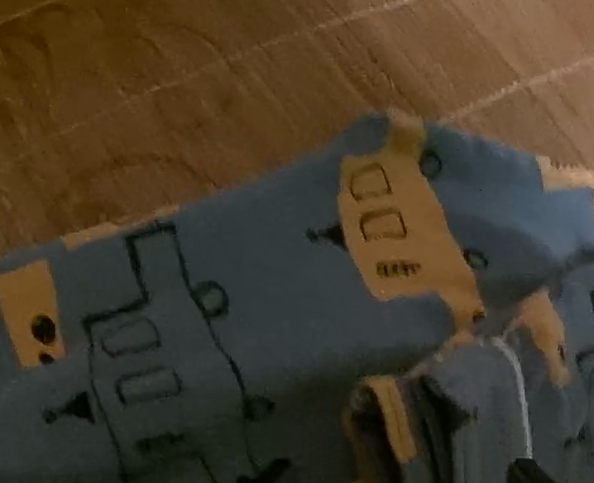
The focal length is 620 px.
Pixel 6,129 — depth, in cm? Somewhere near 19.4 cm.
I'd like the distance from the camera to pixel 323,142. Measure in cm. Looks like 22.1 cm.
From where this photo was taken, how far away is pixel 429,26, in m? The depth is 0.258 m.
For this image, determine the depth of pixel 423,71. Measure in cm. 24.7 cm or so.
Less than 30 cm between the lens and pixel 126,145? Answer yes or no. Yes.
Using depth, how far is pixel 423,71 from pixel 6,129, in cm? I get 16.5 cm.
